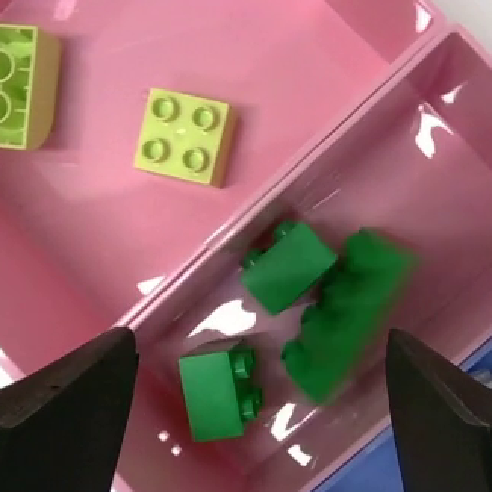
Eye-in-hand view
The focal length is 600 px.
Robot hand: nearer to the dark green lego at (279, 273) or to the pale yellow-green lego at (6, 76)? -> The dark green lego
